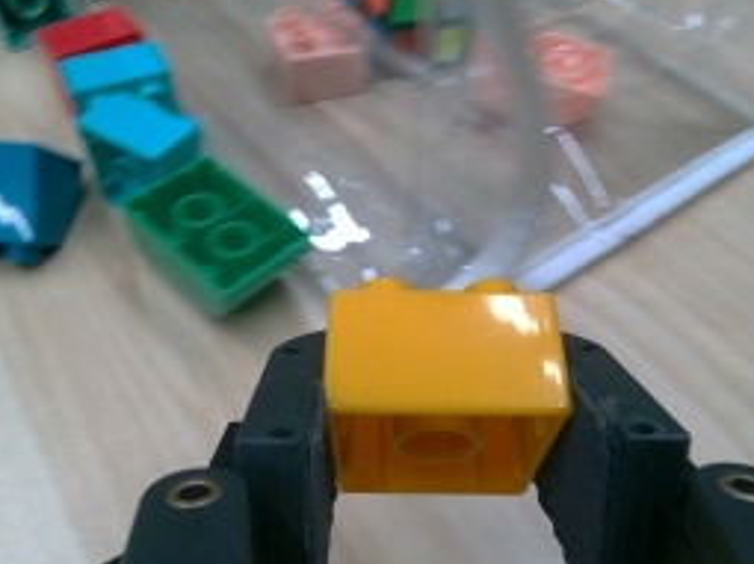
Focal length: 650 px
**Question:** How wide does the hand have to open to take the orange brick? Measure in centimeters. Round it.
**Answer:** A gripper closing on the orange brick needs an opening of about 3 centimetres.

**Question:** How far does the camera sit from the orange brick? Measure in centimeters. Round it.
**Answer:** From where the picture was taken, the orange brick is about 8 centimetres away.

